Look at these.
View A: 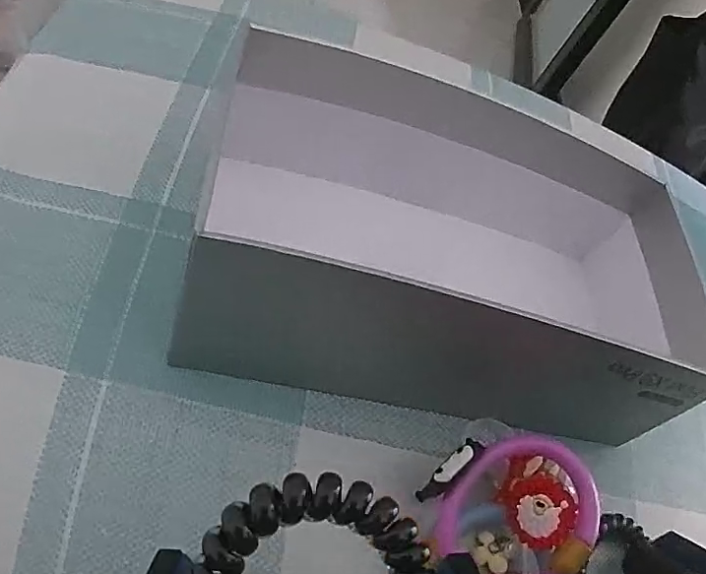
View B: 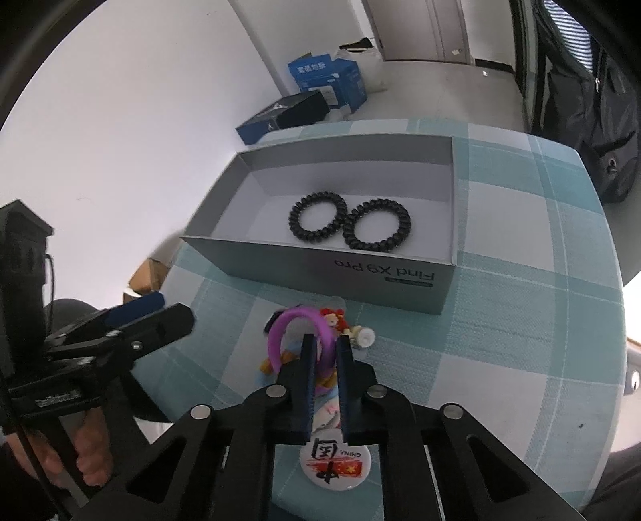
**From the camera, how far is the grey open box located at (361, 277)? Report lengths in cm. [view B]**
Estimated at 12.5 cm.

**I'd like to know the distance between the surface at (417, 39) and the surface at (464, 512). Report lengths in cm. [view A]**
Just about 127.0 cm.

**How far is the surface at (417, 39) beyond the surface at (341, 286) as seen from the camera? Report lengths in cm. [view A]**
113.0 cm more distance.

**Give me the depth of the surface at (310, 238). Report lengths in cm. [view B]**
The depth is 19.0 cm.

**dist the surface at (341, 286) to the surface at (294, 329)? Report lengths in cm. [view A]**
Around 2.3 cm.

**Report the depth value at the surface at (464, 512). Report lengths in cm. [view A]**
Maybe 17.6 cm.

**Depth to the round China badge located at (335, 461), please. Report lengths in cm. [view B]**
The camera is 11.2 cm from the round China badge located at (335, 461).

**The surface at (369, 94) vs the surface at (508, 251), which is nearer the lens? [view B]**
Going with the surface at (508, 251).

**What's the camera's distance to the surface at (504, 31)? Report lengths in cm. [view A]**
I'd estimate 149.9 cm.

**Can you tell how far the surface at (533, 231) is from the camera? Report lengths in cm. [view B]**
It's 13.6 cm away.

